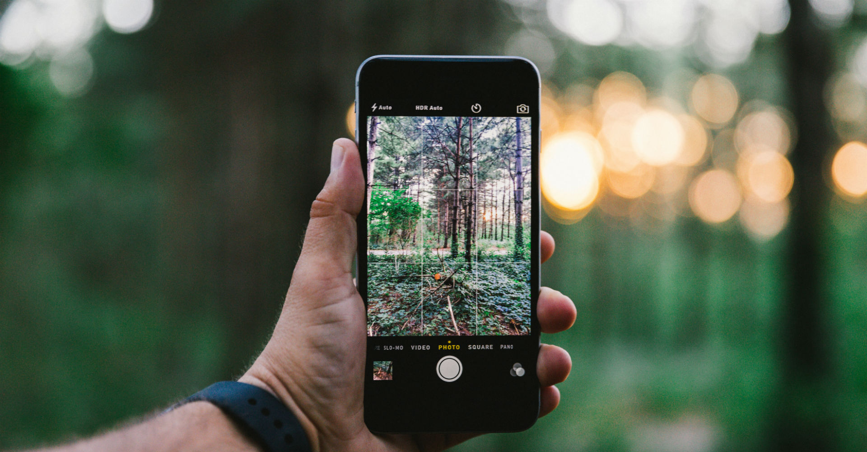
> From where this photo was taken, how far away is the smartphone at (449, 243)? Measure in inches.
about 7.9 in
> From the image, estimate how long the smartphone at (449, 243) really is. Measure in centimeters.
about 13.8 cm
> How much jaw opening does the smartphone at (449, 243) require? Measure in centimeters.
about 6.7 cm
